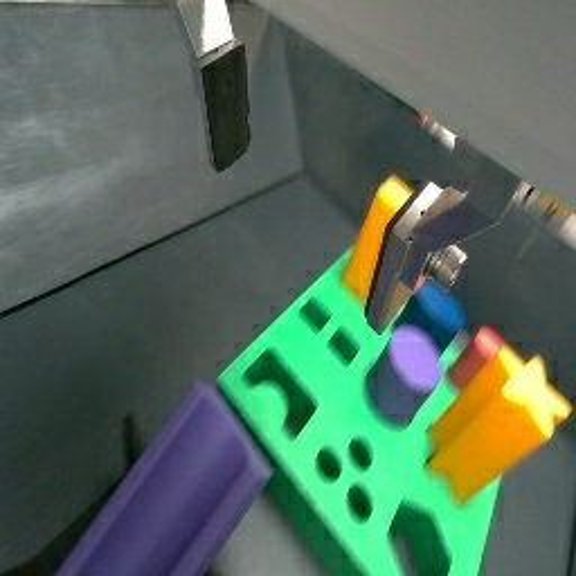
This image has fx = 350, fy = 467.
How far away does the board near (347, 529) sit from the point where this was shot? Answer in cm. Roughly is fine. 26 centimeters or so.
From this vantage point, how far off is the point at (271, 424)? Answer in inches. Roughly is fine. 11 inches from the camera.
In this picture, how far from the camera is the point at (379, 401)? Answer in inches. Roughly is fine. 13 inches, roughly.
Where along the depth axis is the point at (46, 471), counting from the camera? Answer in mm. 273 millimeters or so.
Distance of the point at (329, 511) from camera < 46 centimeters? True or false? True.
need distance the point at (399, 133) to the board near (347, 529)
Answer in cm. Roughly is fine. Estimated: 41 centimeters.
